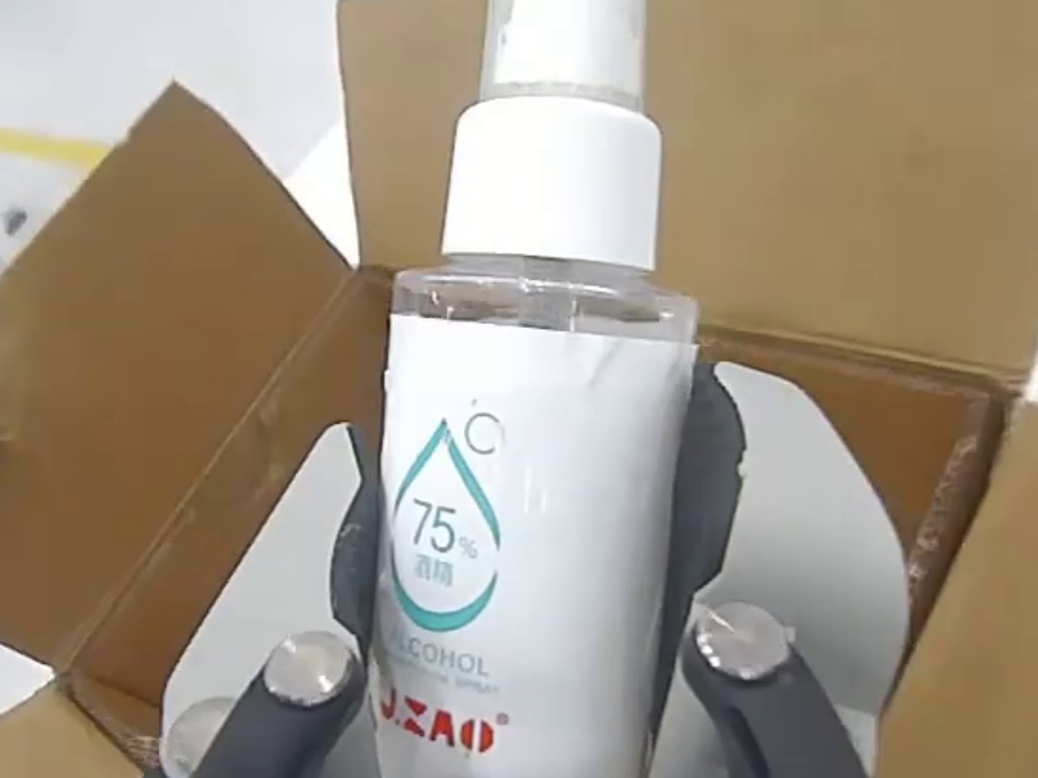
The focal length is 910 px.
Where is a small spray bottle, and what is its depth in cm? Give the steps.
Location: (538, 368)
Opposite edges: (383, 436), (673, 465)
Span in the image = sqrt((673 - 383)^2 + (465 - 436)^2) = 291 px
Real span: about 3.6 cm
Depth = focal length * real span / span in the image = 910 * 3.6 / 291 = 11.3 cm
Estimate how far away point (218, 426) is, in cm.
40.1
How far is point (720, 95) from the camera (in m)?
0.293
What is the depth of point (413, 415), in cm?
11.0
